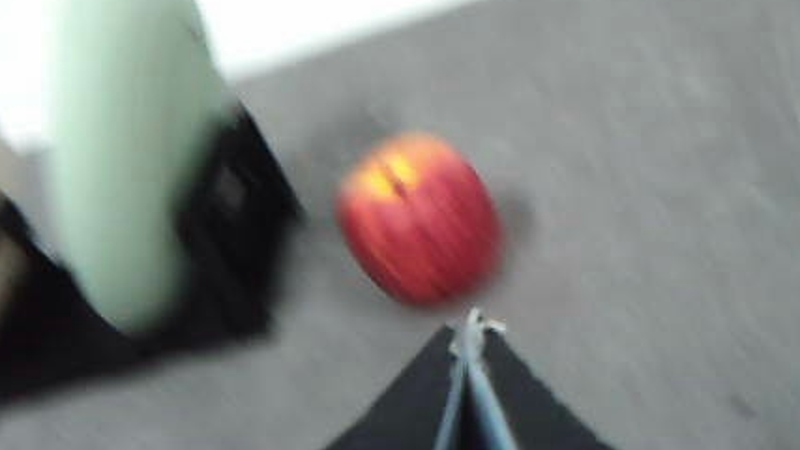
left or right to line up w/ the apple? left
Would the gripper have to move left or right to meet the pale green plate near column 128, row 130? left
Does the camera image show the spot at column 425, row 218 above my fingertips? yes
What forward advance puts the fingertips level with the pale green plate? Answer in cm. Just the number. 24
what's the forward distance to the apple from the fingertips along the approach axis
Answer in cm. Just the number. 23
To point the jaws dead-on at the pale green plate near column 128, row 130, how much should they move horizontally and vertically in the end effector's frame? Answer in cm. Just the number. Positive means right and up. -15, -4
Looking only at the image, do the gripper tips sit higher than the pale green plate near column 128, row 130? no
